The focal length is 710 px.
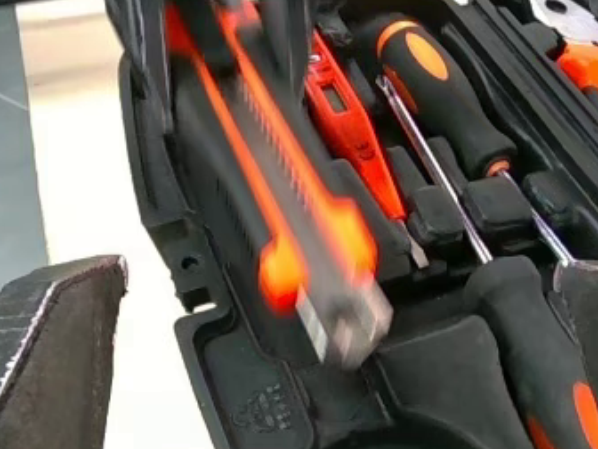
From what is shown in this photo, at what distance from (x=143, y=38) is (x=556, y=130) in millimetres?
142

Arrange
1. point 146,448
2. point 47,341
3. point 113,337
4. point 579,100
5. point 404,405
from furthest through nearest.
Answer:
point 579,100
point 146,448
point 404,405
point 113,337
point 47,341

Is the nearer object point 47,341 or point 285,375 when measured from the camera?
point 47,341

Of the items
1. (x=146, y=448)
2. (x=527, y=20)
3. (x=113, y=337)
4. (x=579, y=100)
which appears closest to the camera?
(x=113, y=337)

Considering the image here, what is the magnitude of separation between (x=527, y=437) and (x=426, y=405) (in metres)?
0.027

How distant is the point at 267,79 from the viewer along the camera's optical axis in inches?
8.54

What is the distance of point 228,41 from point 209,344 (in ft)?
0.309

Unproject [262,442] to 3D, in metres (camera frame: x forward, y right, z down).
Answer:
(0.179, -0.010, 0.057)

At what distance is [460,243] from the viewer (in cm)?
22.5

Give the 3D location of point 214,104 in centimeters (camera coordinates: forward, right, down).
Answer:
(21.4, -2.6, -3.6)

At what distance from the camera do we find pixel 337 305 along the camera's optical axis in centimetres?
18.1

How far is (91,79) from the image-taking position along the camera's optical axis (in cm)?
33.5

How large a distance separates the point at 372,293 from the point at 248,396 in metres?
0.045

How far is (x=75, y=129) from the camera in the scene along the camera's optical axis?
31.4 centimetres

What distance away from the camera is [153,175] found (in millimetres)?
239

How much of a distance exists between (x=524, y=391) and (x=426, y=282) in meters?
0.048

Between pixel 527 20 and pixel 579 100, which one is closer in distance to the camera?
pixel 579 100

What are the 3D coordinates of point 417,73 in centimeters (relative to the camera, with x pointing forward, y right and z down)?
(27.5, 4.5, -5.8)

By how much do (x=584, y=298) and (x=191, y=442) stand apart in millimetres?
153

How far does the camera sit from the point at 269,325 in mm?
208

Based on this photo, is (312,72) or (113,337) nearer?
(113,337)

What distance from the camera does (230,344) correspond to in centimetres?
19.7

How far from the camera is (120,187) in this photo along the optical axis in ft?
0.947
